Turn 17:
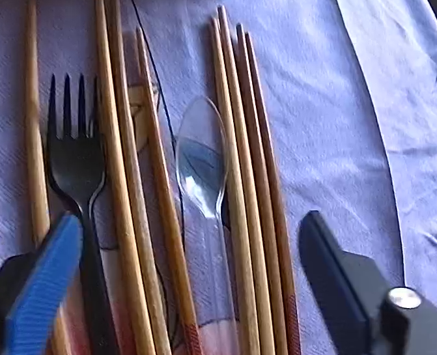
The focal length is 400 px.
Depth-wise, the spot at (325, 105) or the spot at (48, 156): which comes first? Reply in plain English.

The spot at (48, 156), by the look of it.

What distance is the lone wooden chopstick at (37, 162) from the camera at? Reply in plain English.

The lone wooden chopstick at (37, 162) sits about 152 millimetres away.

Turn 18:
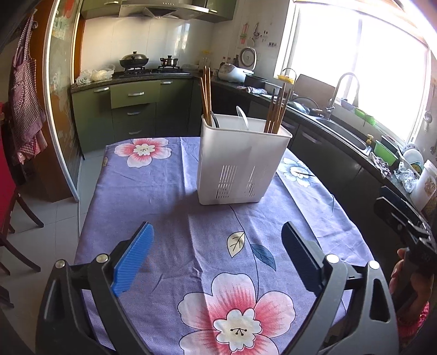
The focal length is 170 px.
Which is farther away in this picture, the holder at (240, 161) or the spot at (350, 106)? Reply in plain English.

The spot at (350, 106) is more distant.

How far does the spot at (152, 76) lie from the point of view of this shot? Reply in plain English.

The spot at (152, 76) sits about 1295 millimetres away.

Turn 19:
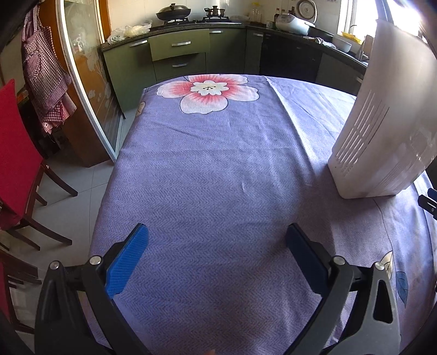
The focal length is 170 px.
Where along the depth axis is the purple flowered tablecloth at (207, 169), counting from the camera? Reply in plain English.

I'd say 148 millimetres.

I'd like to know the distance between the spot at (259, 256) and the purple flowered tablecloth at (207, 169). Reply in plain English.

roughly 85 millimetres

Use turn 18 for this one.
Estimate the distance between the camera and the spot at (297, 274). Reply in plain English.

Somewhere near 225 millimetres.

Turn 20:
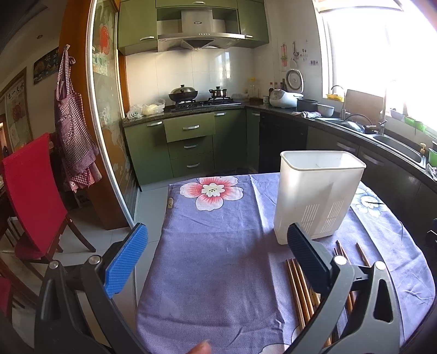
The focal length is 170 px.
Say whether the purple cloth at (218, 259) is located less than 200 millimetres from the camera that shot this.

No.

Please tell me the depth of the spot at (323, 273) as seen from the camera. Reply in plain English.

It's 60 millimetres away.

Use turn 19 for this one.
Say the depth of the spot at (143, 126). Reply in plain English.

Around 191 millimetres.

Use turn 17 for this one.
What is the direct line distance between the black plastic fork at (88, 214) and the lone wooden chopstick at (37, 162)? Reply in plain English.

It comes to 30 millimetres.

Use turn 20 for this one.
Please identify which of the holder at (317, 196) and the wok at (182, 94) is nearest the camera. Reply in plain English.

The holder is closest.

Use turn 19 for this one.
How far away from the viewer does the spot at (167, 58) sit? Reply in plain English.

About 1103 millimetres from the camera.

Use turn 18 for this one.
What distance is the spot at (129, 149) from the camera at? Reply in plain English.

429 millimetres.

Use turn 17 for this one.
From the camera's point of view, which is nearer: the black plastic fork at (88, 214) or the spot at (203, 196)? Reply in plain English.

The nearer one is the black plastic fork at (88, 214).

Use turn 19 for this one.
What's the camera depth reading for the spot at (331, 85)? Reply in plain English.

Estimated at 651 millimetres.

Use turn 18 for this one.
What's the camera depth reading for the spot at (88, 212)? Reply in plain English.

Its depth is about 250 millimetres.

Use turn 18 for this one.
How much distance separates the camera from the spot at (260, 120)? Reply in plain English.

About 286 millimetres from the camera.

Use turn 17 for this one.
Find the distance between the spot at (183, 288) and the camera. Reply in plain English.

Its depth is about 169 millimetres.

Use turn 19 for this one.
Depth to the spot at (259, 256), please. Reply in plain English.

Looks like 104 millimetres.

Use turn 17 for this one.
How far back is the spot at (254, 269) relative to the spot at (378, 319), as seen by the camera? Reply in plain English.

The spot at (254, 269) is 114 millimetres farther back.

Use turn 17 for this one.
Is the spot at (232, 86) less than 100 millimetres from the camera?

No.

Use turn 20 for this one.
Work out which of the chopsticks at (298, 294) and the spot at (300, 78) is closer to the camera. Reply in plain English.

The chopsticks at (298, 294), by the look of it.

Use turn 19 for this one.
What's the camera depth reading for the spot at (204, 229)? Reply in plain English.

The spot at (204, 229) sits about 117 millimetres away.

